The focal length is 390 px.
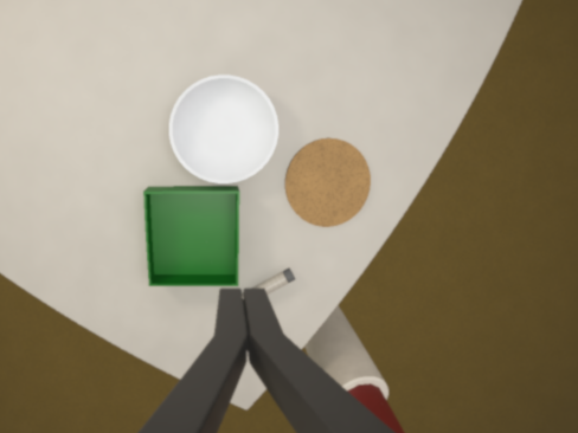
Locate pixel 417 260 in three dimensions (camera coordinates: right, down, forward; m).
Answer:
(0.521, 0.176, 1.508)

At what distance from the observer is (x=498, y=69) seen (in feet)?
4.520

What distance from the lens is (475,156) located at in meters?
1.447

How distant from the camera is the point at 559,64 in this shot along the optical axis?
1435 millimetres

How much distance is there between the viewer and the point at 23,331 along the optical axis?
1.277 metres

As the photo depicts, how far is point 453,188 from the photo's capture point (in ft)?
4.790

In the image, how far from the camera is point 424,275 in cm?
153.3

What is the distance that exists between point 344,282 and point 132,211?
0.264 metres

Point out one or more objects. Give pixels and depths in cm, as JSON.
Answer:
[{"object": "marker", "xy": [277, 280], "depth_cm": 43.7}, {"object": "coaster", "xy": [327, 182], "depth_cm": 43.0}, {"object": "tray", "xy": [192, 236], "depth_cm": 41.8}, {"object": "bowl", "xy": [223, 129], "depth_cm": 39.4}]

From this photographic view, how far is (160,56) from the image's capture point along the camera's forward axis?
0.366 meters

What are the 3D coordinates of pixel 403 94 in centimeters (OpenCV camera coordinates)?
(13.6, -13.9, 42.6)

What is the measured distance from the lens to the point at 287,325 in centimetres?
47.2

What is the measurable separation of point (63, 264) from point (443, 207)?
1390 millimetres
